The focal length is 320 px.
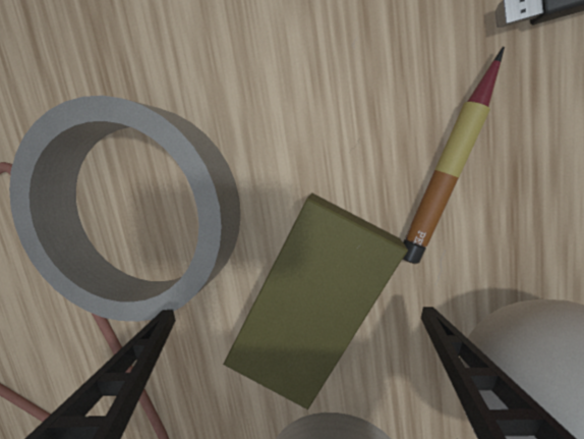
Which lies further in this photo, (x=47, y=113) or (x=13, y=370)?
(x=13, y=370)

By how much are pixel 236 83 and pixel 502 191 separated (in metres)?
0.121

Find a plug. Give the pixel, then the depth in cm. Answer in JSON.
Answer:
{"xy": [558, 1], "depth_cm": 10.5}

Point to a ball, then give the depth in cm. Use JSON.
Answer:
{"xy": [564, 373], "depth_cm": 8.6}

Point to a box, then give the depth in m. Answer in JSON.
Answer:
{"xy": [313, 299], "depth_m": 0.130}

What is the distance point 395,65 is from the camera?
0.126m

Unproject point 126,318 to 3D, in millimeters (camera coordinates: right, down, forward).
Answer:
(-73, 44, 142)

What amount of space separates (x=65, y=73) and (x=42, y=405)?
0.625 feet

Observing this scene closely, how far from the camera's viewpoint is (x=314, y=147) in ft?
0.452

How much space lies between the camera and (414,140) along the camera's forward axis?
0.130 metres

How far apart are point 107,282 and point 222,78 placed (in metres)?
0.109

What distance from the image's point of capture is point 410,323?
14.6 centimetres

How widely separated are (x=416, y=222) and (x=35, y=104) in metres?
0.185

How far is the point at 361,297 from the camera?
0.126 metres

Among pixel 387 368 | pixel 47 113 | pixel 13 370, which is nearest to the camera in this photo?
pixel 47 113

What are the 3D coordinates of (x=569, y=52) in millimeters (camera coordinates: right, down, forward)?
(104, -62, 115)

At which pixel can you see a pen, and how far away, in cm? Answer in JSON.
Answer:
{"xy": [451, 164], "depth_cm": 12.1}

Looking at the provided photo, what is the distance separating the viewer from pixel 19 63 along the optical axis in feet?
0.504

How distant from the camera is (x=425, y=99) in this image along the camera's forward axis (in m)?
0.127

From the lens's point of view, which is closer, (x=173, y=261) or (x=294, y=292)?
(x=294, y=292)

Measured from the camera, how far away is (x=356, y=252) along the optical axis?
0.403 ft
